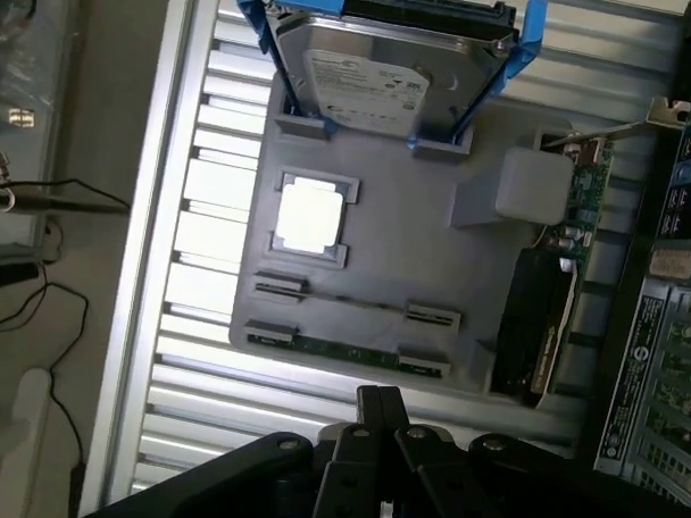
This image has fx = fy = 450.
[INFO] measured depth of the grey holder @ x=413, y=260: 0.32 m
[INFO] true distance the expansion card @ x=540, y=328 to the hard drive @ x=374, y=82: 0.16 m
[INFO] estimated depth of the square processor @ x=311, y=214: 0.31 m
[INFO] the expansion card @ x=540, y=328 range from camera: 0.25 m
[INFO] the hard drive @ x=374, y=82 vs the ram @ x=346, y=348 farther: The ram
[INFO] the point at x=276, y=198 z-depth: 0.32 m
